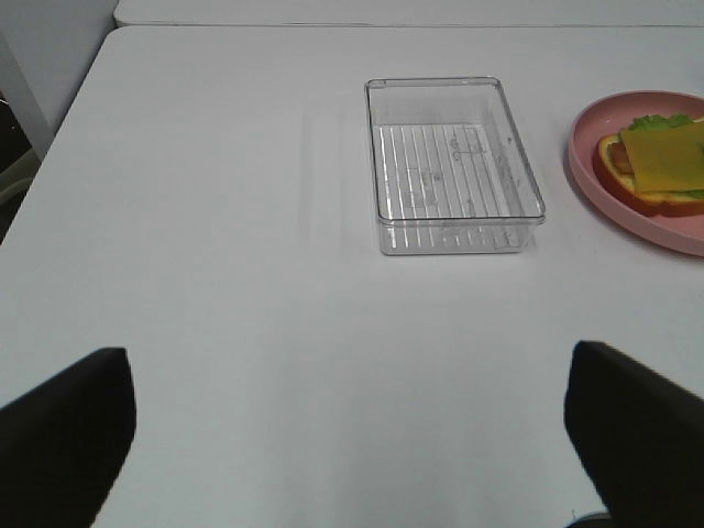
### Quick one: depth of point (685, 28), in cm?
69.9 cm

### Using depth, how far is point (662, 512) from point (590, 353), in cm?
3.1 cm

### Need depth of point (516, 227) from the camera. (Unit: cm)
43.7 cm

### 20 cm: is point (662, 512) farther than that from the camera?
nope

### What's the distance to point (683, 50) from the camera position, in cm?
66.5 cm

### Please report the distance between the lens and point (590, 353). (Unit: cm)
11.2 cm

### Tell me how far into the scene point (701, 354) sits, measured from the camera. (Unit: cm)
40.2 cm

